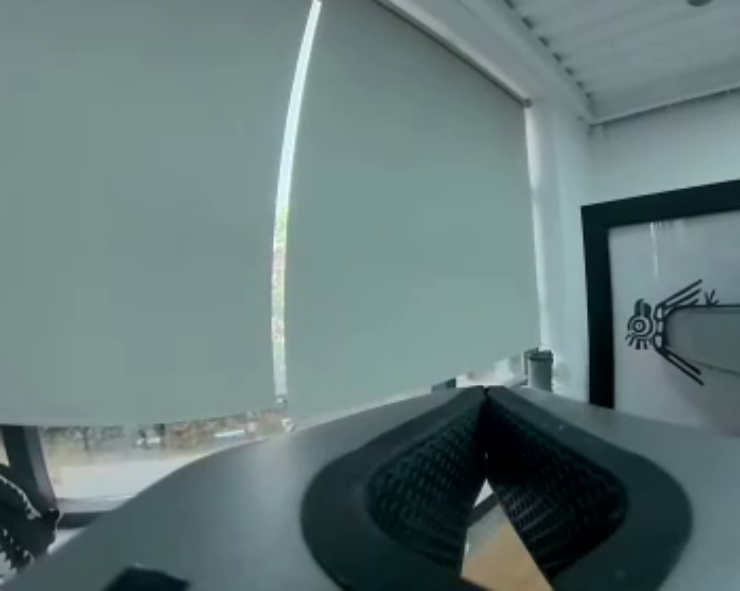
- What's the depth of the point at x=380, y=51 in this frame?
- About 1.31 m
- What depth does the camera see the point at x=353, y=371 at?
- About 1.32 m
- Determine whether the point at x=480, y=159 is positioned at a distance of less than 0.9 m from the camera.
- No
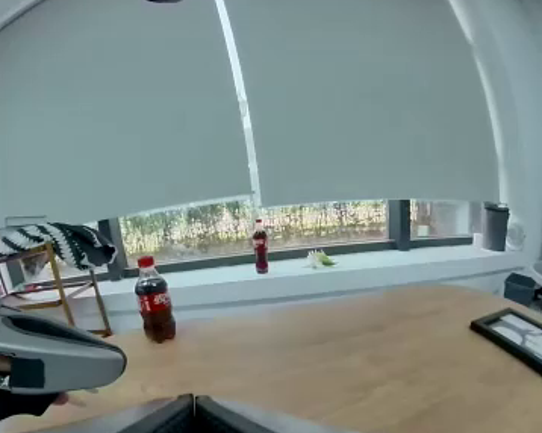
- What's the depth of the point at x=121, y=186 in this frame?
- About 1.07 m
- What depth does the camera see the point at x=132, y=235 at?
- About 1.23 m
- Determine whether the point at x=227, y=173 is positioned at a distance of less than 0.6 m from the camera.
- No
